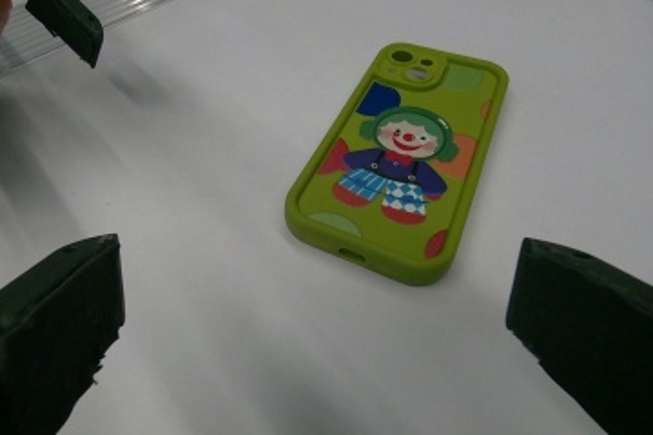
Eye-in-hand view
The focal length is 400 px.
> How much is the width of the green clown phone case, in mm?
about 73 mm
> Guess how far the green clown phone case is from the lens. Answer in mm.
about 179 mm
